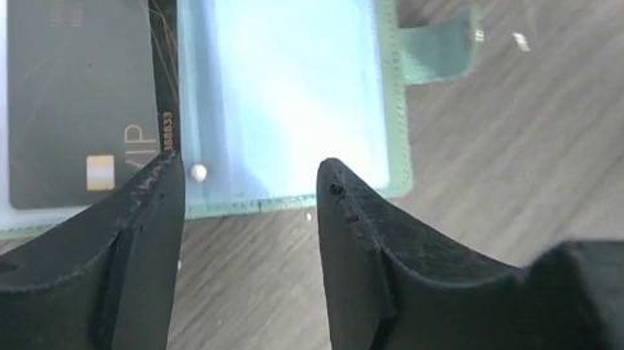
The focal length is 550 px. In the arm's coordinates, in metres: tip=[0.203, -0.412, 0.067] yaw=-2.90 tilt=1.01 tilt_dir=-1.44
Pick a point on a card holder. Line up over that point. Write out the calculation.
Card holder: at (291, 49)
Going straight down, the gripper lands at: (227, 170)
Error right in the picture: about 0.022 m
Error up in the picture: about 0.044 m
Picture right, in the arm's axes = (cos(yaw), sin(yaw)) = (cos(-2.90), sin(-2.90)) = (-0.971, -0.239)
Picture up, in the arm's axes = (-sin(yaw), cos(yaw)) = (0.239, -0.971)
Move = error right * picture right + error up * picture up = 0.022 * (-0.971, -0.239) + 0.044 * (0.239, -0.971) = (-0.011, -0.048) m
Goal = tip + move = (0.203, -0.412) + (-0.011, -0.048) = (0.192, -0.460) m
Distance to move = sqrt((-0.011)^2 + (-0.048)^2) = 0.049 m
Lined up before the move (within 0.02 m)? 0.049 >= 0.02, so no
